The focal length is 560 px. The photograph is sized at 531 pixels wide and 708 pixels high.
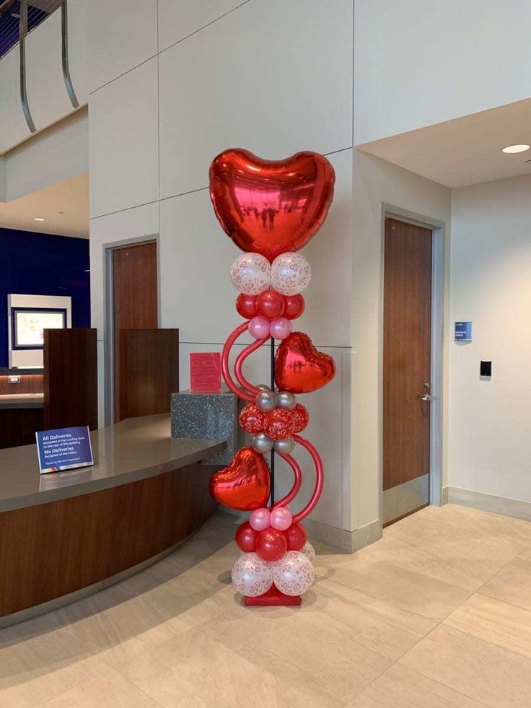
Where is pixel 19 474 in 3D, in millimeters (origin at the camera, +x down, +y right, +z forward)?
(539, -1098, 2500)

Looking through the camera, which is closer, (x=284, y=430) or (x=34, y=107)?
(x=284, y=430)

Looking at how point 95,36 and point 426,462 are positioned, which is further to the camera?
point 95,36

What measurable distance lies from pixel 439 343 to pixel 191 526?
7.24 ft

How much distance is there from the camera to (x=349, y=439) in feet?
11.0

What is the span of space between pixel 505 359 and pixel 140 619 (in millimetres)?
2913

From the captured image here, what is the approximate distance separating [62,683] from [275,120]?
3.30 meters

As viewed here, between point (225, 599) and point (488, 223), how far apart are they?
3050 mm

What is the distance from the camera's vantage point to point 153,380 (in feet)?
14.0

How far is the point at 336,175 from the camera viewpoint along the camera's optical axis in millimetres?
3355

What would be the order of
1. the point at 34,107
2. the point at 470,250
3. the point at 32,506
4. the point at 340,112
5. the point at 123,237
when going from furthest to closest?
the point at 34,107, the point at 123,237, the point at 470,250, the point at 340,112, the point at 32,506

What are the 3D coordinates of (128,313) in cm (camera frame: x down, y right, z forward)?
(-37, -125, 509)

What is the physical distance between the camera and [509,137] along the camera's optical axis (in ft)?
10.2

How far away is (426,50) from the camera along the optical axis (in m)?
2.97

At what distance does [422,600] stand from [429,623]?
0.72 ft

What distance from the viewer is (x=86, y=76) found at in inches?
217

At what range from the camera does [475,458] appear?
4.13 meters

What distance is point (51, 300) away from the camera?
385 inches

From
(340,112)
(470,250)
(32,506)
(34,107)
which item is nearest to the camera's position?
(32,506)

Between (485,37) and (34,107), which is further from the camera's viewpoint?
(34,107)

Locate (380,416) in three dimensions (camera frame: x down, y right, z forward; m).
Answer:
(0.40, 0.74, 3.58)

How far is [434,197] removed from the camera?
13.1 ft

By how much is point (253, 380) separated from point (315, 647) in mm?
1912
